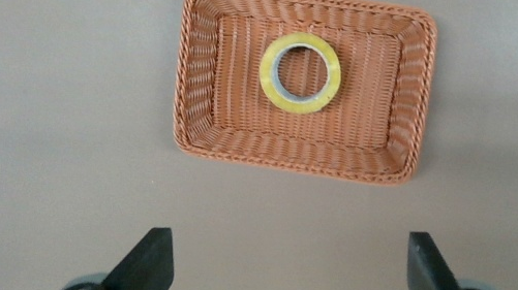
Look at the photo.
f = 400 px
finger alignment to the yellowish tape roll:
0.030 m to the left and 0.025 m up.
